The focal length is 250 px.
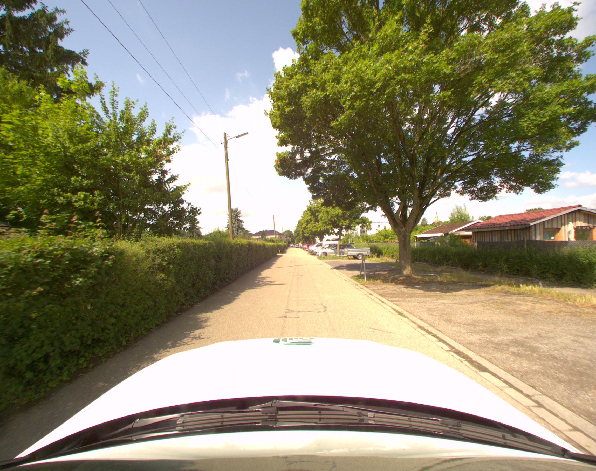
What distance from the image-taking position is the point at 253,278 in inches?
429

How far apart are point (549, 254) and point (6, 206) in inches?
706

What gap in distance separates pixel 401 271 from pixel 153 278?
8.98 metres

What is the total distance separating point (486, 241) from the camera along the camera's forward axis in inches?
521

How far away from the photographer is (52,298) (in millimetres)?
2800

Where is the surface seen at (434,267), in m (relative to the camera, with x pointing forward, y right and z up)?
(15.19, 8.05, -1.88)

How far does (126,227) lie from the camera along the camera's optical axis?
741 cm

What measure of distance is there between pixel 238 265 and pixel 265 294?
15.6ft

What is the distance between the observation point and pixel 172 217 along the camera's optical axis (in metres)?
7.66

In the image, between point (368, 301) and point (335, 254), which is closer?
point (368, 301)

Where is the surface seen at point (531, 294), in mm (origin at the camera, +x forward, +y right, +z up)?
(7064, 6356, -1600)

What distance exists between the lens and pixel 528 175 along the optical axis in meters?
9.20

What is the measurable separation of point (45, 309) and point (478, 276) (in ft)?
42.0

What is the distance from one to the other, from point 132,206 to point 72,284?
16.0ft

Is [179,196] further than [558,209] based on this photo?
No

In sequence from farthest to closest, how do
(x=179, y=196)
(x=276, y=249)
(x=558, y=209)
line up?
(x=276, y=249) > (x=558, y=209) > (x=179, y=196)

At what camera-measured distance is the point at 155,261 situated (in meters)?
4.82

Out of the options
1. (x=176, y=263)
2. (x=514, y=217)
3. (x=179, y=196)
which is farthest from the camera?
(x=514, y=217)

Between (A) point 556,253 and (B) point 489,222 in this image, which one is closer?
(A) point 556,253

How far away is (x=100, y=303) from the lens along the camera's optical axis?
340 cm

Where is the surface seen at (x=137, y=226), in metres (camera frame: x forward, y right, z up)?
(6.58, -4.30, 0.23)

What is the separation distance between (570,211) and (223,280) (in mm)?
16762

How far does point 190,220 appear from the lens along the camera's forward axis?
7.76m
